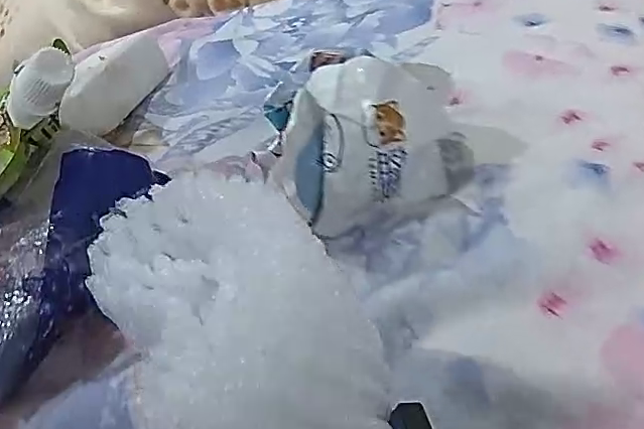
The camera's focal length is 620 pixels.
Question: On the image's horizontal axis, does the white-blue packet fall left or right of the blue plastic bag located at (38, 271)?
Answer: Right.

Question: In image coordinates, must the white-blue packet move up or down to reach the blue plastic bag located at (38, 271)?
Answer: Down.

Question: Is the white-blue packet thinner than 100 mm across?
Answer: Yes.

